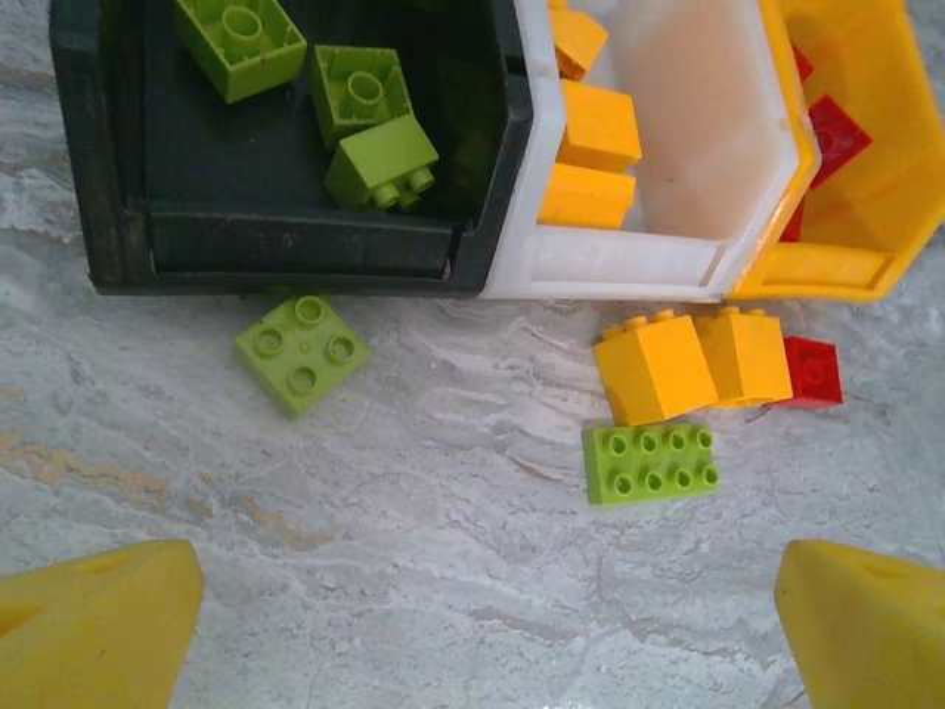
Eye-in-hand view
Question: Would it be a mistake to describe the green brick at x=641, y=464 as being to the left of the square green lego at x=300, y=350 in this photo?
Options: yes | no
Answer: yes

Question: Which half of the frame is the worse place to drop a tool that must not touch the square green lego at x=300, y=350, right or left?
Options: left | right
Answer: left

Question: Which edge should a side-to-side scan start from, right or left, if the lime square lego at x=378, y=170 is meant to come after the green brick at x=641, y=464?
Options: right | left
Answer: right

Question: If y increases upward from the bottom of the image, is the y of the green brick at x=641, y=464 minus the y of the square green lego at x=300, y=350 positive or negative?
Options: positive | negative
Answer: negative

